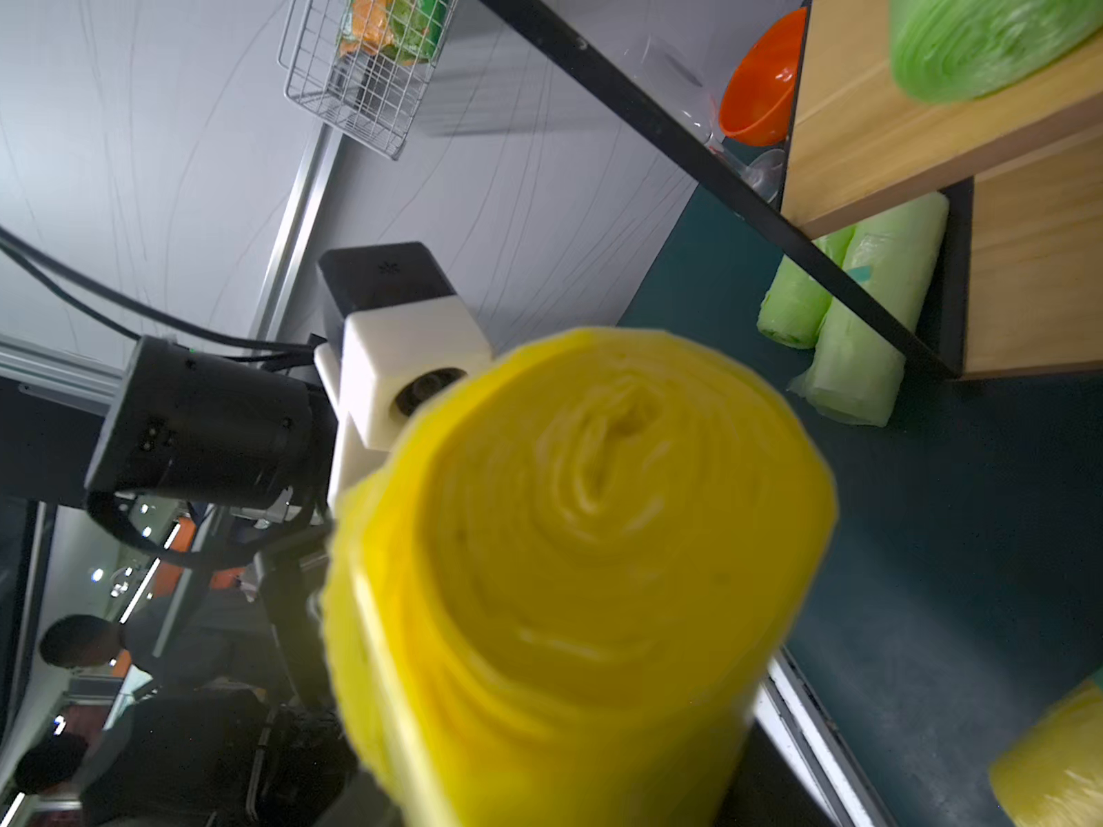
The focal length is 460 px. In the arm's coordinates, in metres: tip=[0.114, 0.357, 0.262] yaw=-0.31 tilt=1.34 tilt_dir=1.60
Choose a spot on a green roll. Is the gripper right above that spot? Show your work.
Green roll: at (965, 47)
Going straight down, the gripper lands at: (994, 750)
Gap right in the image ≈ 0.116 m (measured parallel to the ground, though from here the point appears left of the landing spot)
Gap up in the image ≈ 0.124 m
Image right, in the arm's axes = (cos(yaw), sin(yaw)) = (cos(-0.31), sin(-0.31)) = (0.952, -0.305)
Image up, in the arm's axes = (-sin(yaw), cos(yaw)) = (0.305, 0.952)
Move = gap right · image right + gap up · image up = 0.116 · (0.952, -0.305) + 0.124 · (0.305, 0.952) = (0.148, 0.083) m
Target = tip + move = (0.114, 0.357) + (0.148, 0.083) = (0.262, 0.440) m
Length of the move = √(0.148² + 0.083²) = 0.170 m
Lined up (within 0.02 m)? 0.170 ≥ 0.02, so no
